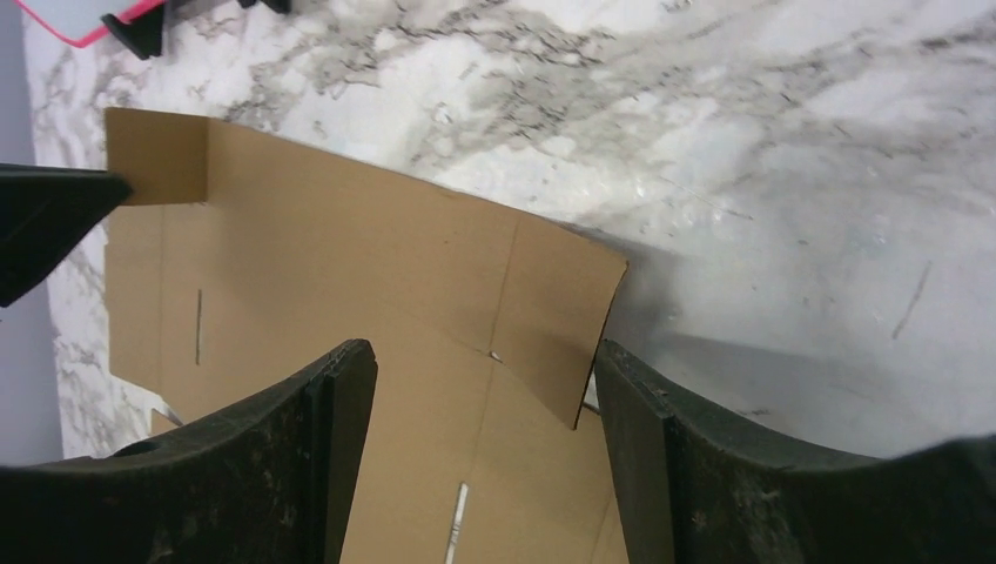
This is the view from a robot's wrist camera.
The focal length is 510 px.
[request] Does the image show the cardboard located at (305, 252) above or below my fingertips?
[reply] Above.
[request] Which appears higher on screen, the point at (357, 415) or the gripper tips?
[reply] The gripper tips.
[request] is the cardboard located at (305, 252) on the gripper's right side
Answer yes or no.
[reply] No.
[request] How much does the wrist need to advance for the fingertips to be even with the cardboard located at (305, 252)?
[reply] 4.4 in.
